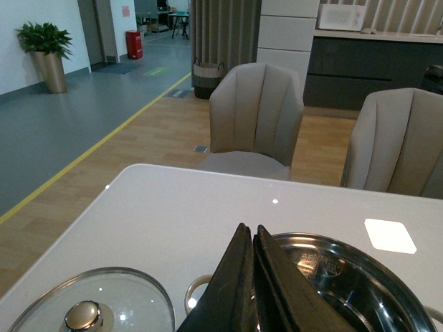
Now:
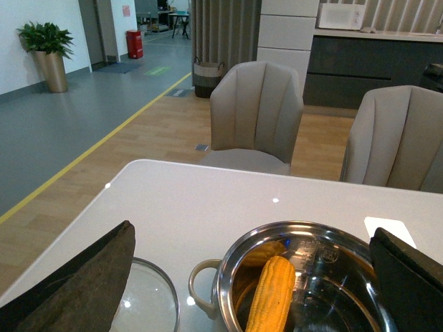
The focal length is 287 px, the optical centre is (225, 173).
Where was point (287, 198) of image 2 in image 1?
[288, 205]
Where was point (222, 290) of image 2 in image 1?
hidden
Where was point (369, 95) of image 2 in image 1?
[371, 97]
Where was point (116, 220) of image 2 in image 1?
[112, 227]
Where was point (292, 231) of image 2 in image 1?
[293, 244]
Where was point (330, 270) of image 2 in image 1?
[332, 284]
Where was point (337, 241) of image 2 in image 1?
[342, 255]
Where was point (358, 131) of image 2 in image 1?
[359, 134]
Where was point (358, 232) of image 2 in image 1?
[361, 241]
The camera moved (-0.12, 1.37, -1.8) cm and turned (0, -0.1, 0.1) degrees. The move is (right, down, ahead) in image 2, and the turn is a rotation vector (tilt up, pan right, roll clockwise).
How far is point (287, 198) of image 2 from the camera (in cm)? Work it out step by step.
In image 1: (288, 205)
Lens distortion: small
Corrected for the turn = (288, 205) rotated by (0, 0.1, -0.1) degrees = (289, 205)
Parallax in y = 205 - 198 = 7 px, too small to triangulate
Depth by eye ≈ 73.2 cm
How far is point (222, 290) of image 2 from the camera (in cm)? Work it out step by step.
In image 1: hidden, so can't triangulate
Depth by eye ≈ 34.0 cm
